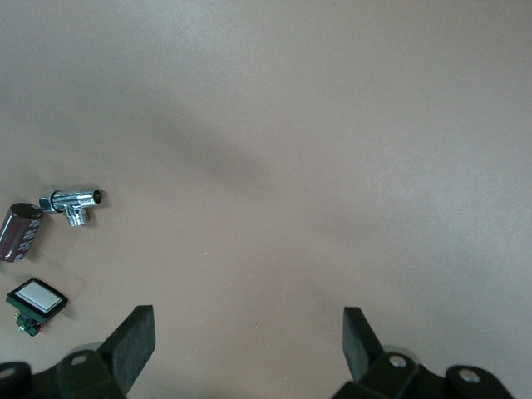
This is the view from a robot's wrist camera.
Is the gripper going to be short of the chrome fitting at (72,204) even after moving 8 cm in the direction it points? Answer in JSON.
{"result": true}

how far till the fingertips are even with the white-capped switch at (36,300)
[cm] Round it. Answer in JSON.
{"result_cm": 18}

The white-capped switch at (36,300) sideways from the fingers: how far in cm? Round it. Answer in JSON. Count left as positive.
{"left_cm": 25}

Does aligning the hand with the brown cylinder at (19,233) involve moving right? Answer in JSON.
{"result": false}

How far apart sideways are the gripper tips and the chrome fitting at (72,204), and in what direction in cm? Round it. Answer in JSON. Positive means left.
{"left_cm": 19}

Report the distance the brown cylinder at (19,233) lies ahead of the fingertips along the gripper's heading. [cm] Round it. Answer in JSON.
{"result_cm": 17}

